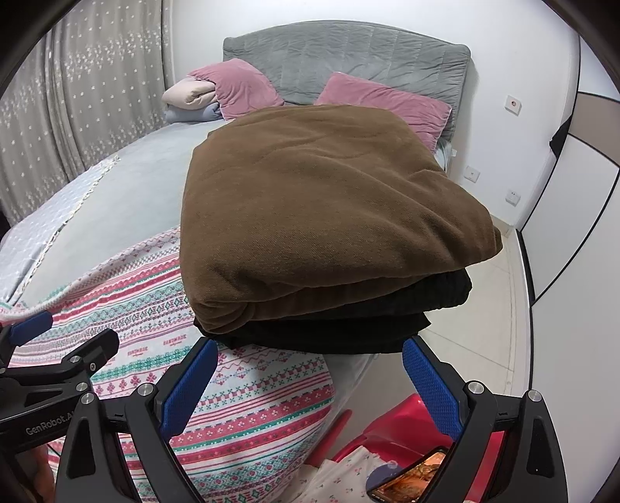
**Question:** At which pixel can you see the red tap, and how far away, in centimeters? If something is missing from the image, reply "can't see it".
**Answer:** can't see it

**Question:** The surface at (164, 254) — depth? No need to be exact.
**Answer:** Around 43 cm.

**Question:** Could you estimate how far the folded brown garment at (329, 201) is from the camera? No need to be exact. If something is missing from the image, reply "can't see it".
**Answer:** Around 16 cm.

